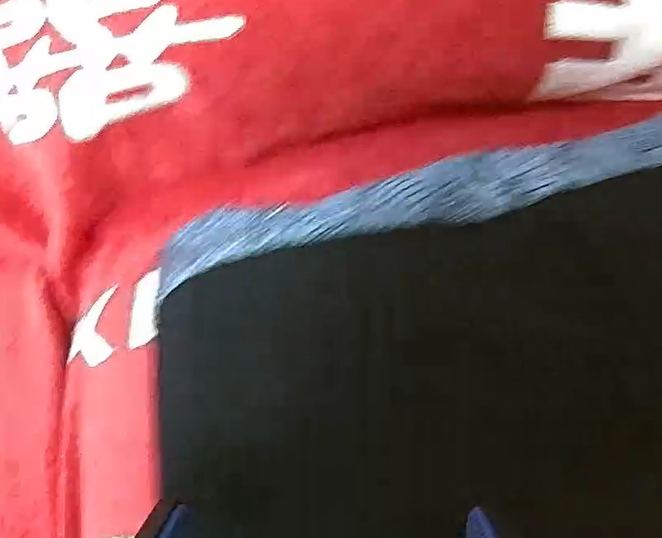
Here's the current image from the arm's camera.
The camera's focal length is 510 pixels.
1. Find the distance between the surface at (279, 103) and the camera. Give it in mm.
289 millimeters.
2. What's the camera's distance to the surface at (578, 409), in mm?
149 millimeters.
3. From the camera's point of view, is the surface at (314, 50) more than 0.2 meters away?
Yes.
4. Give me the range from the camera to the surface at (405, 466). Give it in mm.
147 millimeters.
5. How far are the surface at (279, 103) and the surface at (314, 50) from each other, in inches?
1.6 inches.
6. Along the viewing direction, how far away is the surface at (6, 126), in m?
0.269 meters.
